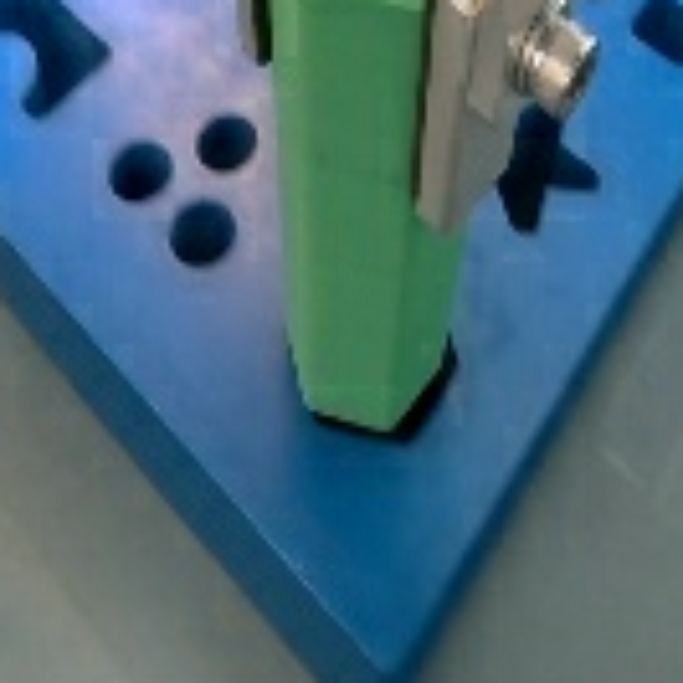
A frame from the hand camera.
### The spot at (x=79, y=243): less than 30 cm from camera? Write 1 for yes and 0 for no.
1

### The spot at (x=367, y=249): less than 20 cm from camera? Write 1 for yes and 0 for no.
1

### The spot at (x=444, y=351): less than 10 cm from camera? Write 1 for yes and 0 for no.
0

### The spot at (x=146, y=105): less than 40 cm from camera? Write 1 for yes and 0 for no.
1

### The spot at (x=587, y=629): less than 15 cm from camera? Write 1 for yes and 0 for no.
0

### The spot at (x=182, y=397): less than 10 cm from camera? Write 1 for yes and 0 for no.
0

